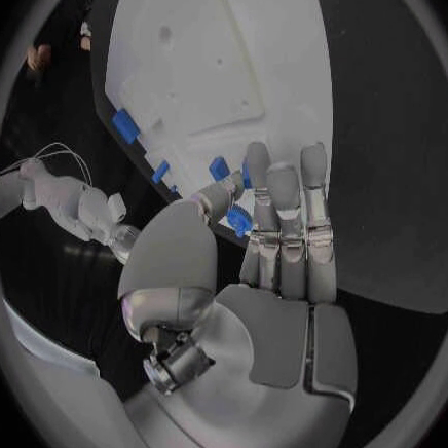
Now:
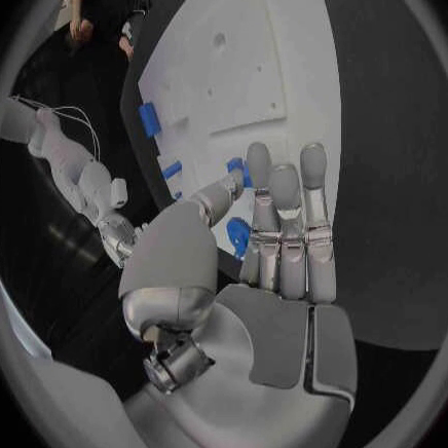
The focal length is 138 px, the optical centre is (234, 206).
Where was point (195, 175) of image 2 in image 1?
[184, 170]
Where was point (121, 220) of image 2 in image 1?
[126, 229]
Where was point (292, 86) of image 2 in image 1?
[266, 75]
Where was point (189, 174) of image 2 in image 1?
[178, 172]
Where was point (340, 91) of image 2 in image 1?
[333, 77]
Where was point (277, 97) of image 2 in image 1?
[249, 94]
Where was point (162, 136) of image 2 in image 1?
[143, 137]
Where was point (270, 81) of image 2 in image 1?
[237, 76]
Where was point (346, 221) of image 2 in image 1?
[341, 210]
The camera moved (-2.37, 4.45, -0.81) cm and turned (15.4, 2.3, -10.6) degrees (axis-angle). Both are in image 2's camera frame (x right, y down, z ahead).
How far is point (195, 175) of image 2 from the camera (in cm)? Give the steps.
Match in image 1: (184, 170)
Lens distortion: too large to triangulate
Depth ~ 26.1 cm
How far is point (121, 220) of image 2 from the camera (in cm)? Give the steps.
Match in image 1: (126, 229)
Lens distortion: too large to triangulate
Depth ~ 27.8 cm
